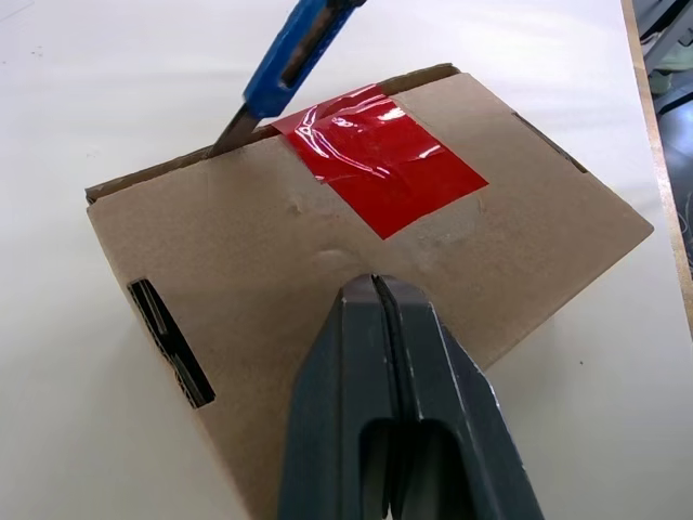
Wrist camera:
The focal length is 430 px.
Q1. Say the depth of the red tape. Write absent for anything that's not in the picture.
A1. 0.135 meters

